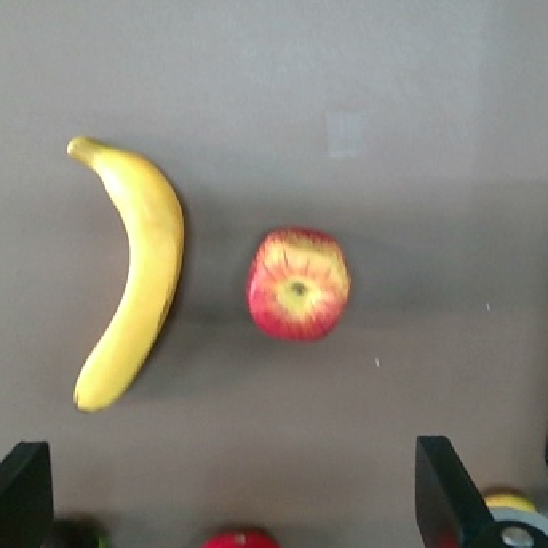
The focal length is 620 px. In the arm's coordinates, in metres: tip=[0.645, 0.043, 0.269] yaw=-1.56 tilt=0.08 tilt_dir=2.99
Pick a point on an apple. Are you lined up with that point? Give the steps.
Apple: pixel (297, 283)
Where the gripper would land: (264, 258)
Gap right in the image ≈ 0.021 m
Gap up in the image ≈ -0.015 m
Image right, in the arm's axes = (cos(yaw), sin(yaw)) = (cos(-1.56), sin(-1.56)) = (0.011, -1.000)
Image up, in the arm's axes = (-sin(yaw), cos(yaw)) = (1.000, 0.011)
Move = gap right * image right + gap up * image up = 0.021 * (0.011, -1.000) + (-0.015) * (1.000, 0.011) = (-0.015, -0.021) m
Target = tip + move = (0.645, 0.043) + (-0.015, -0.021) = (0.630, 0.022) m
Length of the move = sqrt((-0.015)^2 + (-0.021)^2) = 0.026 m
Lined up (within 0.02 m)? 0.026 >= 0.02, so no
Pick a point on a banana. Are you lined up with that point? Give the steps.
Banana: pixel (146, 200)
Where the gripper would land: (264, 258)
Gap right in the image ≈ -0.078 m
Gap up in the image ≈ 0.036 m
Image right, in the arm's axes = (cos(yaw), sin(yaw)) = (cos(-1.56), sin(-1.56)) = (0.011, -1.000)
Image up, in the arm's axes = (-sin(yaw), cos(yaw)) = (1.000, 0.011)
Move = gap right * image right + gap up * image up = -0.078 * (0.011, -1.000) + 0.036 * (1.000, 0.011) = (0.035, 0.078) m
Target = tip + move = (0.645, 0.043) + (0.035, 0.078) = (0.680, 0.121) m
Length of the move = sqrt(0.035^2 + 0.078^2) = 0.085 m
Lined up (within 0.02 m)? 0.085 >= 0.02, so no
